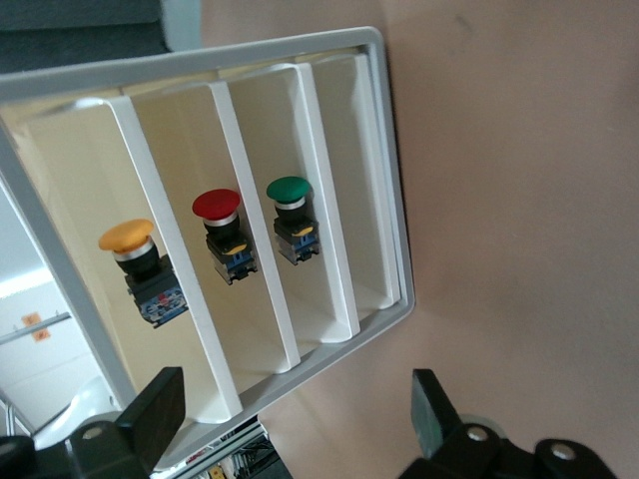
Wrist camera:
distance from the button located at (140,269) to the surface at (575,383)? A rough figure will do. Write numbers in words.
Thirty-four centimetres
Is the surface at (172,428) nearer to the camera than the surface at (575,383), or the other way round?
The surface at (172,428)
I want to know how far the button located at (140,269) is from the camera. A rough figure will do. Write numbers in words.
Twenty-eight centimetres
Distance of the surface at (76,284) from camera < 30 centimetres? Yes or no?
Yes
